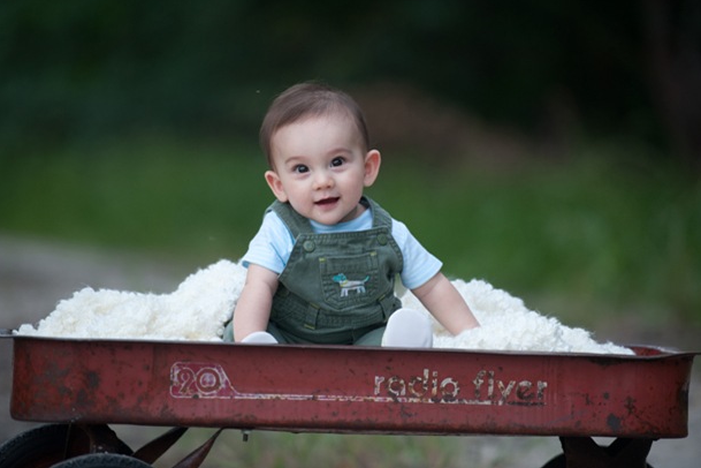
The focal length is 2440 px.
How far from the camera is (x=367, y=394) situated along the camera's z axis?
5555mm

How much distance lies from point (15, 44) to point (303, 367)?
26937 mm

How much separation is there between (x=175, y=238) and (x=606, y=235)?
257 inches

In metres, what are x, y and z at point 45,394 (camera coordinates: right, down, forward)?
(-0.70, 0.37, 5.57)

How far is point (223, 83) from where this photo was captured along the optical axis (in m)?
30.2

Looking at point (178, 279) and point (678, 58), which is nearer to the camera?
point (178, 279)

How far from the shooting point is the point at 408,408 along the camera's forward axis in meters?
5.59

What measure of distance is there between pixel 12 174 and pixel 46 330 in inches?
861

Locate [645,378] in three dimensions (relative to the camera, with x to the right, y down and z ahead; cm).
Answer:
(69, 34, 567)

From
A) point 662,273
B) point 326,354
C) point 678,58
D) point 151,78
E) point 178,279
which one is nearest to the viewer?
point 326,354

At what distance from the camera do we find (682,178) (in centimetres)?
1664

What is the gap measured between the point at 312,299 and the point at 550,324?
722mm

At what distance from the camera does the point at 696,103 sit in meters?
19.7

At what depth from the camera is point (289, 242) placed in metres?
6.72

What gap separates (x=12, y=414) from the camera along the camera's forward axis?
563cm

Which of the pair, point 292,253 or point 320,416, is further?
point 292,253

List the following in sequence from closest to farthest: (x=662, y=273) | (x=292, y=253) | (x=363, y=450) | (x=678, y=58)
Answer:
(x=292, y=253)
(x=363, y=450)
(x=662, y=273)
(x=678, y=58)

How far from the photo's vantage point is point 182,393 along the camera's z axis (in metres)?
5.57

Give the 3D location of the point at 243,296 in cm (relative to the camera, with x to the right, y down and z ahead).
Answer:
(-29, 17, 656)

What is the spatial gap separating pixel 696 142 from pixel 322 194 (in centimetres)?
1317

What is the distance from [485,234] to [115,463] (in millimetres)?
12328

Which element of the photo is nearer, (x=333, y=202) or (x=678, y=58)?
(x=333, y=202)

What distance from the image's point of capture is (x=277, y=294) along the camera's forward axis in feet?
22.2
